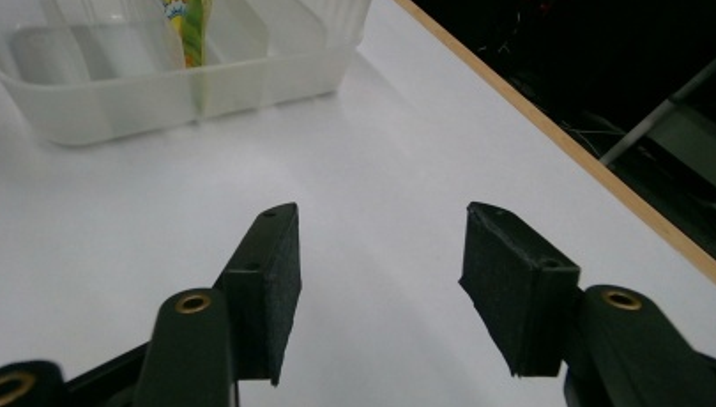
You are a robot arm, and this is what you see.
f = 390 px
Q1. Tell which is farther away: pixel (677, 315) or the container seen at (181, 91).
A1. Pixel (677, 315).

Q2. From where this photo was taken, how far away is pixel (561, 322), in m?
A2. 0.073 m.

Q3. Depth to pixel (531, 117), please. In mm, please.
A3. 430 mm.

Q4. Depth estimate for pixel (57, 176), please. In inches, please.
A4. 8.2 in.

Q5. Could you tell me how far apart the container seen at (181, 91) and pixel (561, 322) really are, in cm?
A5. 22.8 cm.

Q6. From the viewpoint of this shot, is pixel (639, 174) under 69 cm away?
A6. No.

